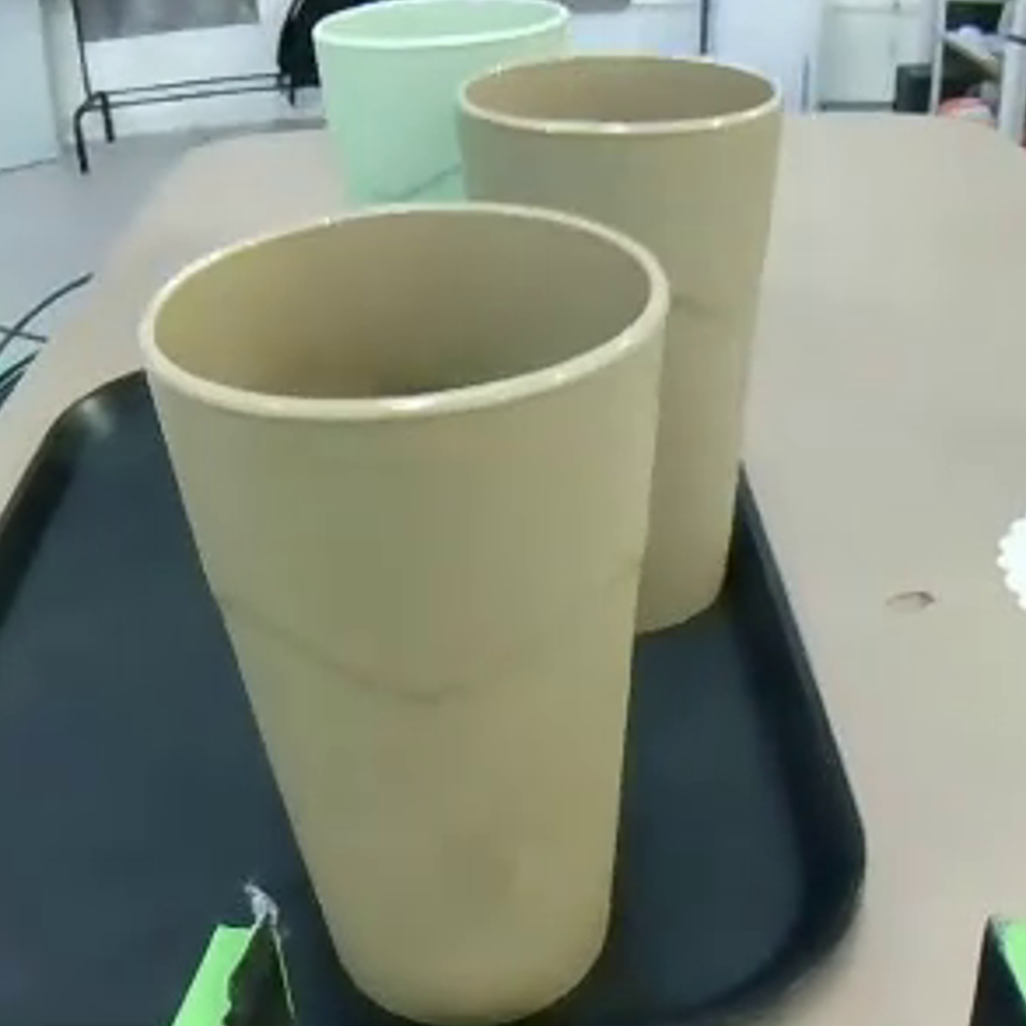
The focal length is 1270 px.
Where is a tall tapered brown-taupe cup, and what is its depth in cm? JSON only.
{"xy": [474, 593], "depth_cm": 19.0}
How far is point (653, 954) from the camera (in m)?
0.283
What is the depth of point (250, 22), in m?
3.699
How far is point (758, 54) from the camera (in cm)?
381.6
